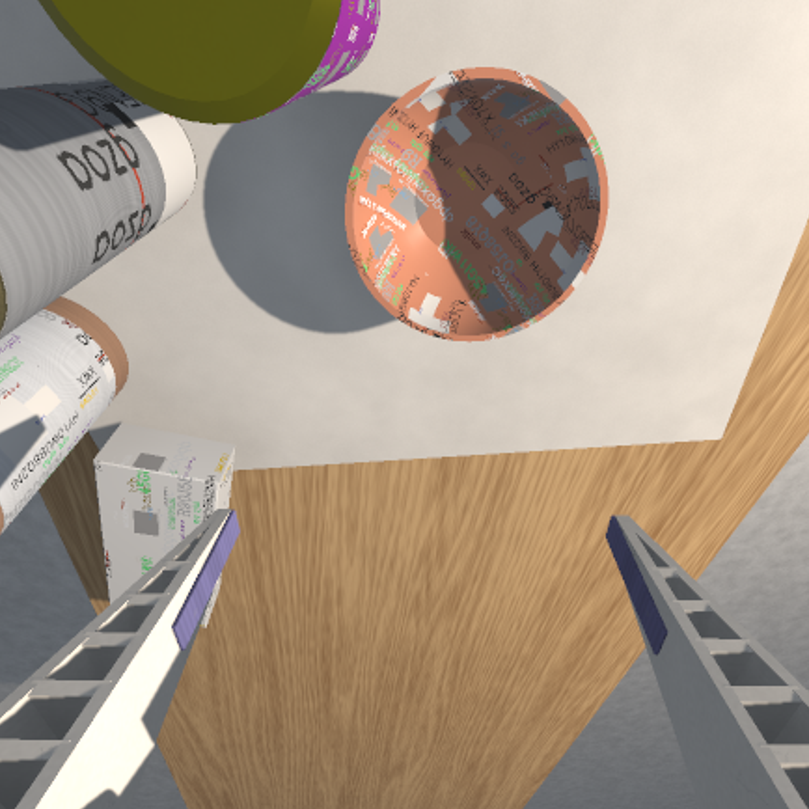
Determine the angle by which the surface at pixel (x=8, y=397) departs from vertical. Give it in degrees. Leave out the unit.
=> 0
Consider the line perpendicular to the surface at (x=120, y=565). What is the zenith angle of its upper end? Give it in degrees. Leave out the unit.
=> 0
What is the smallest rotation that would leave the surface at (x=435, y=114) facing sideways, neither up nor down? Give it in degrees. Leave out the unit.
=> 39
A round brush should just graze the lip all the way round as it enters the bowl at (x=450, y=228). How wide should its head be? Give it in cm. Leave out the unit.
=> 10
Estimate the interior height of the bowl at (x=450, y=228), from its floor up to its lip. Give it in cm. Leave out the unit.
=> 4
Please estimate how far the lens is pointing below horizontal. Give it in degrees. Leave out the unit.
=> 54
